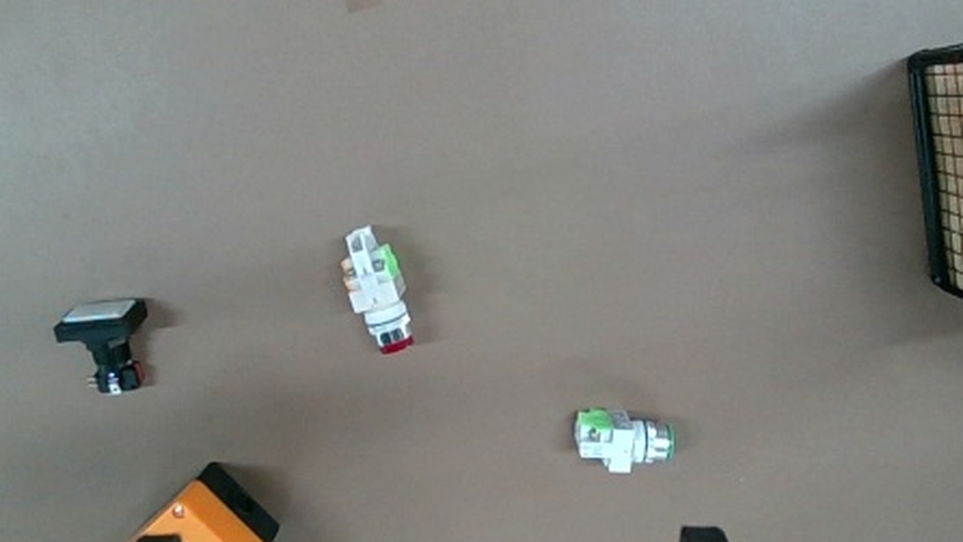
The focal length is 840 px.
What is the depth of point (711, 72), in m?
0.541
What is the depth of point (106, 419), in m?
0.588
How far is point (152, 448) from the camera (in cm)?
59.1
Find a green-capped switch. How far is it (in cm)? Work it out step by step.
Pixel: (625, 443)
Edge pixels: (575, 441), (674, 441)
Apparent span = 674 - 575 = 99 px
True span ~ 6.8 cm
Distance = focal length * true span / apparent span = 840 * 6.8 / 99 = 57.7 cm
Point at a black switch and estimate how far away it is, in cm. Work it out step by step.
Pixel: (106, 337)
Edge pixels: (100, 301), (100, 391)
Apparent span = 391 - 301 = 90 px
True span ~ 6.3 cm
Distance = focal length * true span / apparent span = 840 * 6.3 / 90 = 58.8 cm
